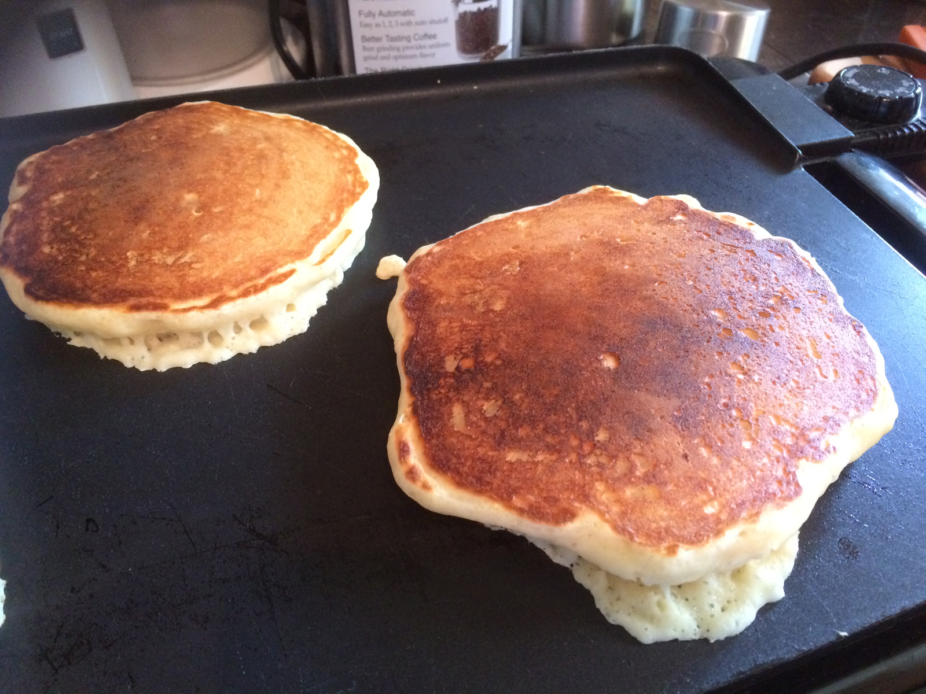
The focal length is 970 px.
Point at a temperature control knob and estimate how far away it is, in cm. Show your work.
Location: (874, 93)
Endpoints: (826, 90), (921, 98)
Apparent span = sqrt((921 - 826)^2 + (98 - 90)^2) = 95 px
Real span ≈ 4.0 cm
Depth = focal length * real span / apparent span = 970 * 4.0 / 95 = 40.8 cm
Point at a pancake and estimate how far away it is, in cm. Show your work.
Location: (629, 383)
Endpoints: (396, 350), (896, 416)
Apparent span = sqrt((896 - 396)^2 + (416 - 350)^2) = 504 px
Real span ≈ 14.9 cm
Depth = focal length * real span / apparent span = 970 * 14.9 / 504 = 28.7 cm
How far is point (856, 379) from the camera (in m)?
0.293
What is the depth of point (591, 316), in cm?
30.1
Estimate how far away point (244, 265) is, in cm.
32.4
